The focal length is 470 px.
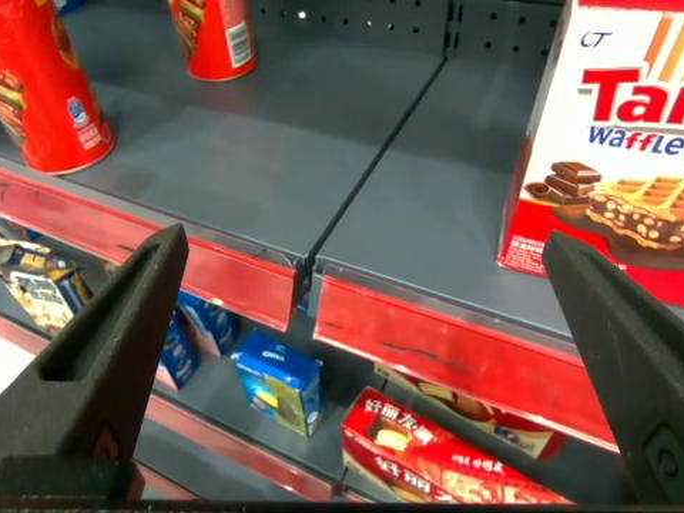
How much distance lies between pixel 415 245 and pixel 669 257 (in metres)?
0.129

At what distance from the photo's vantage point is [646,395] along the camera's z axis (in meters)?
0.081

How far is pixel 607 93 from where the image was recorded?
0.186m

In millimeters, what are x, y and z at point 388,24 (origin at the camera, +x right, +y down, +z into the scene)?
(47, -233, 467)

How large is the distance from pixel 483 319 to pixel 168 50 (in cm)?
42.6

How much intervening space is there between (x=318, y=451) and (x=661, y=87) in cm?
57.5

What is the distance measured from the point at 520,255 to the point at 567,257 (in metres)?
0.158

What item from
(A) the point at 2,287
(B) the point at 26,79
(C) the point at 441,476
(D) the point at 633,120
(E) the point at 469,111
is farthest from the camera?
(A) the point at 2,287

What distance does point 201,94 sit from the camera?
1.387 ft

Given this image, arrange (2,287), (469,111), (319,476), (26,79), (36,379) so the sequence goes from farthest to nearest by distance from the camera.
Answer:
(2,287) > (319,476) > (469,111) > (26,79) > (36,379)

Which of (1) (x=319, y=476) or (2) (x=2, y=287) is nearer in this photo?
(1) (x=319, y=476)

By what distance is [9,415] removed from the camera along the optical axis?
66 millimetres

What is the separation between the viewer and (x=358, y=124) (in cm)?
38.0

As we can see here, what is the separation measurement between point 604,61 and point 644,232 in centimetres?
8.9

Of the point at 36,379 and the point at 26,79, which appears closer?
the point at 36,379

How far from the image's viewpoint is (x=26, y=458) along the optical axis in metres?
0.060

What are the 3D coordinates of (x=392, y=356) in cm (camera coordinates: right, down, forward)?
(3.0, 5.8, 27.2)

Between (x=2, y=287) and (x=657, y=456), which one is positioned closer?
(x=657, y=456)

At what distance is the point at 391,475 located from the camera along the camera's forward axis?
1.774 ft

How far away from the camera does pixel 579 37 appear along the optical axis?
175 mm

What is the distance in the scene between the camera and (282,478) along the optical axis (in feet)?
2.084

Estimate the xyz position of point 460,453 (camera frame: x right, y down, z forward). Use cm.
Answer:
(12.9, 21.3, 50.4)

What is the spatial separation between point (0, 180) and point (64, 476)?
391 millimetres
